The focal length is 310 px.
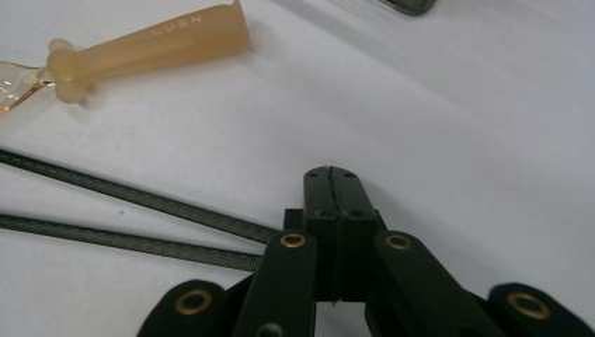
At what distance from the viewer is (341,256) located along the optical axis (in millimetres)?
74

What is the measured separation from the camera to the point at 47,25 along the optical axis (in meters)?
0.134

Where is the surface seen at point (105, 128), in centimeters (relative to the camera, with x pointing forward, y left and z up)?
(11.9, 7.5, 1.6)

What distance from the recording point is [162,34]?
4.60 inches

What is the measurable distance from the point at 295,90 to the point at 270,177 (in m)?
0.038

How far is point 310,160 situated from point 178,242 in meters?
0.055

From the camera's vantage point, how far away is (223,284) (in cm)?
9.4

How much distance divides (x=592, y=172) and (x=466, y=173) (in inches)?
1.91

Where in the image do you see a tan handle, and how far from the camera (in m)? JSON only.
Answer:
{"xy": [153, 45], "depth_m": 0.118}

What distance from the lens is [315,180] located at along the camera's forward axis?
0.089 m

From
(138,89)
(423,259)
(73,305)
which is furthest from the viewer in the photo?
(138,89)

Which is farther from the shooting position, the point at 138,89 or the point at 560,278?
the point at 138,89

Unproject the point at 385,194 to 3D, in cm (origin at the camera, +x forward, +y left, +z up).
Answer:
(11.2, -3.2, -1.0)

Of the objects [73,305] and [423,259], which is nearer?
[423,259]

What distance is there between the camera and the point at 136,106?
123 millimetres

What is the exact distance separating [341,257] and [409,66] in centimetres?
9.3

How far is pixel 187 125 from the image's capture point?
0.393 feet

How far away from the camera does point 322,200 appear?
80mm
